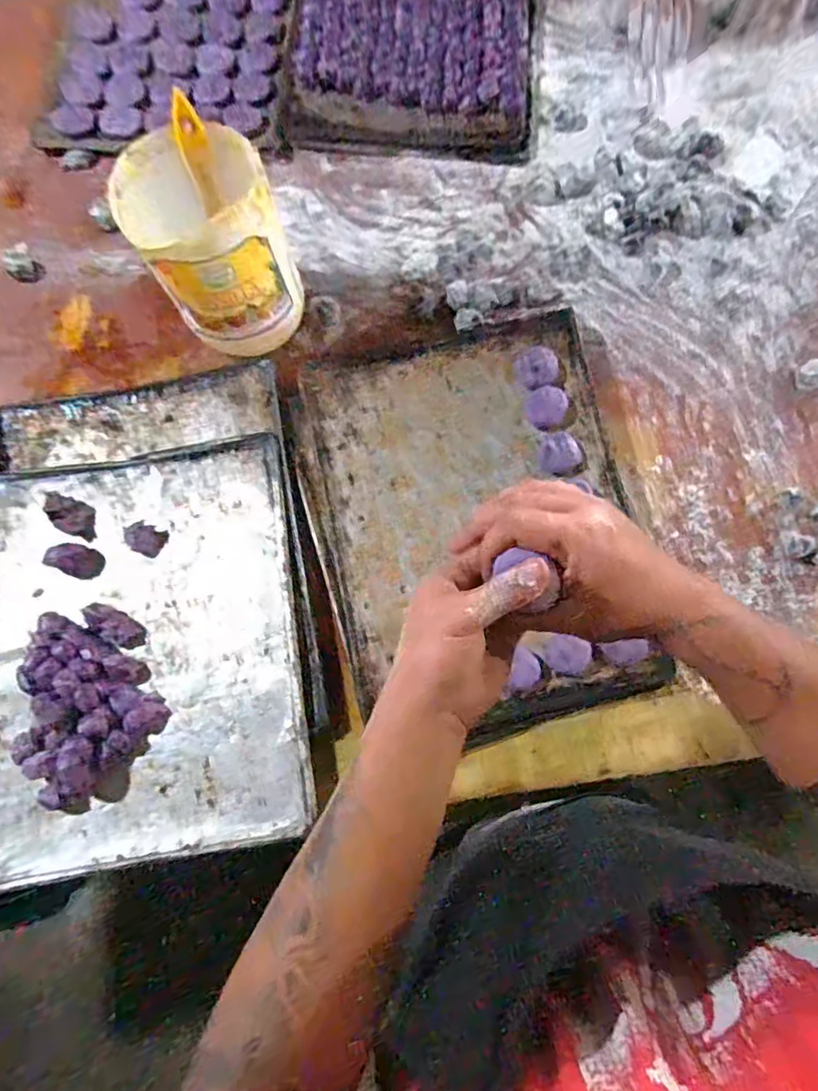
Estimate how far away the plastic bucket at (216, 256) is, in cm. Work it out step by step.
Opposite edges: (165, 126), (243, 358)
True size ≈ 26.9 cm
Apparent size = sqrt((243 - 165)^2 + (358 - 126)^2) = 245 px
Focal length ≈ 550 px
Depth = focal length * true size / apparent size = 550 * 26.9 / 245 = 60.4 cm
